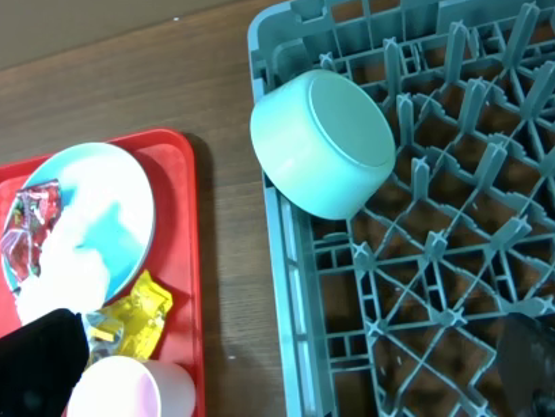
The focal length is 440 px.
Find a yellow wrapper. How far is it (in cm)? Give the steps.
Position in the image: (143, 307)
Edge pixels: (122, 299), (158, 340)
Span in the image = sqrt((158 - 122)^2 + (340 - 299)^2) = 55 px
Actual span ≈ 5.3 cm
Depth = focal length * actual span / span in the image = 440 * 5.3 / 55 = 42.4 cm
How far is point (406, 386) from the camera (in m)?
0.339
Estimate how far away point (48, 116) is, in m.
0.550
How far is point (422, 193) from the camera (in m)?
0.366
